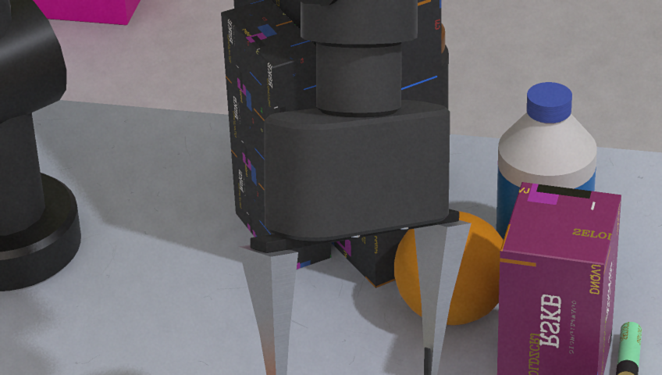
<question>Say how far the spot at <273, 189> is from the box seen at <557, 282>. (in feet) Answer in a sentence.</question>
<answer>The distance of the spot at <273, 189> from the box seen at <557, 282> is about 0.8 ft.</answer>
<question>What is the depth value of the battery seen at <629, 349> (feet)? Answer in a sentence.</question>
<answer>From the look of it, the battery seen at <629, 349> is 4.3 ft from the camera.</answer>
<question>In terms of distance to the camera, which is greater: the spot at <192, 25> or the box seen at <557, 282>? Answer in a sentence.</question>
<answer>Out of the spot at <192, 25> and the box seen at <557, 282>, the one further from the camera is the spot at <192, 25>.</answer>
<question>What's the range from the camera to the spot at <651, 111> (feet)? Answer in a sentence.</question>
<answer>The spot at <651, 111> has a depth from the camera of 10.2 ft.</answer>
<question>What's the camera's distance to the spot at <574, 108> (feet)? Answer in a sentence.</question>
<answer>The depth of the spot at <574, 108> is 10.2 ft.</answer>
<question>Distance from camera: which is greater, the spot at <226, 48> or the spot at <273, 189>? Answer in a sentence.</question>
<answer>From the camera's viewpoint, the farther of the spot at <226, 48> and the spot at <273, 189> is the spot at <226, 48>.</answer>
<question>is the spot at <86, 83> further away than 20 ft from cam</question>
<answer>No</answer>
<question>How far does the spot at <339, 151> lie from the point of view of this shot (feet)? Answer in a sentence.</question>
<answer>The spot at <339, 151> has a depth from the camera of 3.4 ft.</answer>
